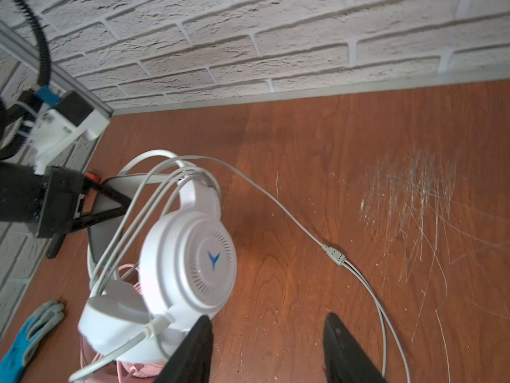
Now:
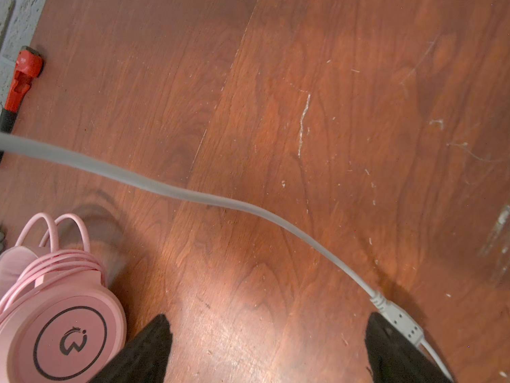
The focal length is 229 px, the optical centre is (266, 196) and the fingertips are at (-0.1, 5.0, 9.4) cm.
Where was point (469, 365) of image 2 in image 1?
[365, 266]
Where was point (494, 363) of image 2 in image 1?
[373, 261]
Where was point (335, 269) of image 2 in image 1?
[304, 244]
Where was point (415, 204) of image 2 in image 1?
[331, 207]
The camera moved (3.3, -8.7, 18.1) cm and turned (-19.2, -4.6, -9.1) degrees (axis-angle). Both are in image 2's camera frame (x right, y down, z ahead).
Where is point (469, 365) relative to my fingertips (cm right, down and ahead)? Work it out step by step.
In image 1: (365, 266)
Lens distortion: small
Corrected for the turn = (365, 266) rotated by (19.2, 4.6, 9.1) degrees = (375, 204)
Disparity in y = 204 − 365 = -161 px
Pixels from centre = 204 − 196 = 8 px
Depth = (focal length × move down − pixels from centre × move ahead) ÷ disparity = (229 × (-8.7) − 8 × 18.1) ÷ (-161) = (-1992.3 − 144.8) ÷ (-161) = -2137.1 ÷ (-161) = 13.3 cm
Right of the camera ≈ 11.9 cm
Down from the camera ≈ 9.2 cm
Offset = (right, down, depth) − fingertips = (11.9, 9.2, 13.3) − (-0.1, 5.0, 9.4) = (12.0, 4.2, 3.9) cm
Is that point where the fingertips would close? no
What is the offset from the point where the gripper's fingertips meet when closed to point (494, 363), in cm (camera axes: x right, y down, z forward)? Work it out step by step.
In image 1: (373, 261)
Lens distortion: small
Corrected for the turn = (373, 261) rotated by (19.2, 4.6, 9.1) degrees = (385, 201)
Disparity in y = 201 − 363 = -162 px
Pixels from centre = 201 − 196 = 5 px
Depth = (focal length × move down − pixels from centre × move ahead) ÷ disparity = (229 × (-8.7) − 5 × 18.1) ÷ (-162) = (-1992.3 − 90.5) ÷ (-162) = -2082.8 ÷ (-162) = 12.9 cm
Right of the camera ≈ 12.9 cm
Down from the camera ≈ 8.9 cm
Offset = (right, down, depth) − fingertips = (12.9, 8.9, 12.9) − (-0.1, 5.0, 9.4) = (13.0, 3.9, 3.5) cm
Is that point where the fingertips would close? no
